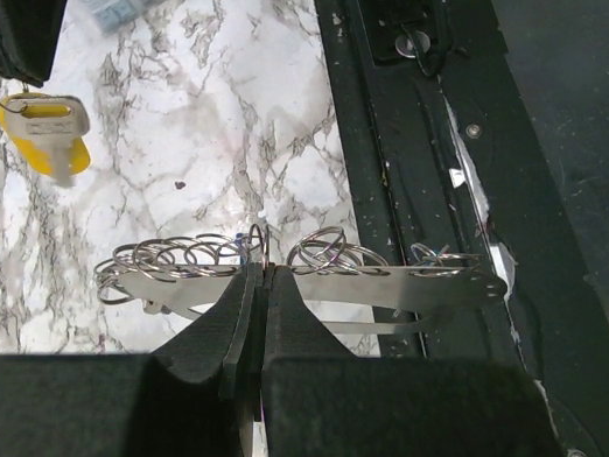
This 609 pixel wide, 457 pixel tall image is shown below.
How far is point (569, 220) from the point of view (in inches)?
13.56

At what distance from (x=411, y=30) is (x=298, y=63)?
104mm

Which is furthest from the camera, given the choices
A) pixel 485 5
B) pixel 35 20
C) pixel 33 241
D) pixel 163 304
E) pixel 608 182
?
pixel 485 5

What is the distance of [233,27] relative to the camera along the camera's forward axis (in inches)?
17.17

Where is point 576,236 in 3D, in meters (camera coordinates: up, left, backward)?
(-0.006, -0.200, -0.341)

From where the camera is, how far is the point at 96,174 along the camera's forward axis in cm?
39.4

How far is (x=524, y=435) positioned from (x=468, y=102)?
39.3 centimetres

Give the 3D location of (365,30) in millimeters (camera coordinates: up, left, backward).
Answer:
(183, -56, -420)

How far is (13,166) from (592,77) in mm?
510

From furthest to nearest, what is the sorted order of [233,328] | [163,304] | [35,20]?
[163,304], [35,20], [233,328]

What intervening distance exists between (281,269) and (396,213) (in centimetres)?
23.8

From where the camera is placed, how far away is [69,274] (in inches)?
14.35

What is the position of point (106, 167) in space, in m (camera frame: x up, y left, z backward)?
(0.054, 0.175, -0.395)

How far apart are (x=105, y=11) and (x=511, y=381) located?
0.493 m

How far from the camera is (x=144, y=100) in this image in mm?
416

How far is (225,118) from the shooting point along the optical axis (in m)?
0.402

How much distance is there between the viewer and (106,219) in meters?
0.378

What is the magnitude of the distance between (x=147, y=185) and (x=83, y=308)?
11.2cm

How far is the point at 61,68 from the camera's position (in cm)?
43.8

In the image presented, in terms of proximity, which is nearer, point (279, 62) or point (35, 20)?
point (35, 20)

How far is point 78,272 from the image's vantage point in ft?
1.196

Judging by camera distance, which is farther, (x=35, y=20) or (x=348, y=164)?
(x=348, y=164)

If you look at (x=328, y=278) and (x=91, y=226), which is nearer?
(x=328, y=278)
